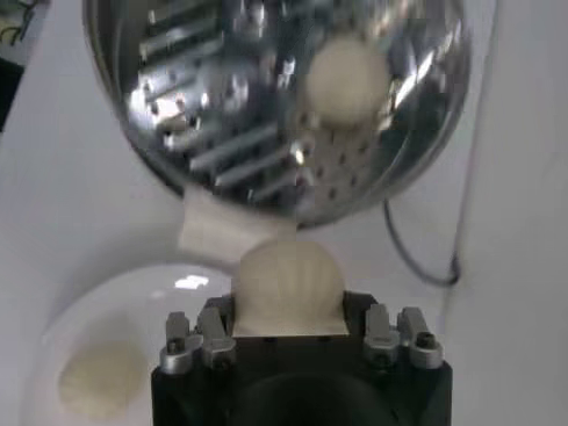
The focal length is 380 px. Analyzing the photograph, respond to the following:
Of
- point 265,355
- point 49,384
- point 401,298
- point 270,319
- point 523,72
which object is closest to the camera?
point 265,355

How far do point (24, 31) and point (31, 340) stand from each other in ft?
2.95

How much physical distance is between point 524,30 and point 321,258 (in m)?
0.58

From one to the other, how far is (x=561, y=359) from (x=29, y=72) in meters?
0.65

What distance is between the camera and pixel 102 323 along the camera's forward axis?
0.42 m

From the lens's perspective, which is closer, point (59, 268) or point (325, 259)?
point (325, 259)

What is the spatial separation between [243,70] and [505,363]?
1.362 ft

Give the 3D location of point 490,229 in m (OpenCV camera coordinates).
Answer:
(0.293, 0.023, 0.542)

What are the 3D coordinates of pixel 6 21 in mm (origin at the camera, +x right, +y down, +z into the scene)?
(-750, -517, 1027)

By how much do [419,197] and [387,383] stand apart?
0.43 m

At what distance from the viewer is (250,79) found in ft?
1.14

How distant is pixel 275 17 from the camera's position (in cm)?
35.9

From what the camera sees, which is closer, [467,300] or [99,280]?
[99,280]

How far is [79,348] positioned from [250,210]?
0.29 m

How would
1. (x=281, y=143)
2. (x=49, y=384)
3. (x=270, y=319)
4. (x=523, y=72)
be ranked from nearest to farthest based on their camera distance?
(x=270, y=319)
(x=281, y=143)
(x=49, y=384)
(x=523, y=72)

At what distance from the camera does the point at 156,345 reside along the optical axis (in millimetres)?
438

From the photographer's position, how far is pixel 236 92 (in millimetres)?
345

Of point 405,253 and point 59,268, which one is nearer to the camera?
point 59,268

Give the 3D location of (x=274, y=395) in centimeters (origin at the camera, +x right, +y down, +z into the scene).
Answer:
(-0.3, 6.3, 13.0)

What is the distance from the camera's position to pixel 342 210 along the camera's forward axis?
0.28m

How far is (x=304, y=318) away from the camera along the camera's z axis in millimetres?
218

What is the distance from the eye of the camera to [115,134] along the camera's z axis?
0.46 m

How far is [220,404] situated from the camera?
0.428 ft
